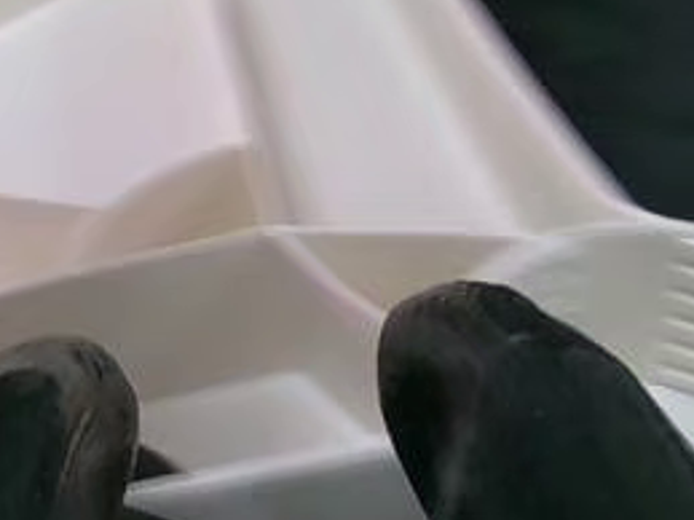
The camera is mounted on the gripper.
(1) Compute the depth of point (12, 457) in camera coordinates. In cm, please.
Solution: 6.9cm
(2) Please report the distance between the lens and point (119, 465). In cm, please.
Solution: 8.8cm
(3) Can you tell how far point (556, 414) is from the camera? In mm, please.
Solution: 74mm
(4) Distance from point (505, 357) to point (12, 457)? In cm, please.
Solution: 3.6cm
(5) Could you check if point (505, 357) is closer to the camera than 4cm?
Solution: no
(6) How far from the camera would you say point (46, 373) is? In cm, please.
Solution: 8.1cm
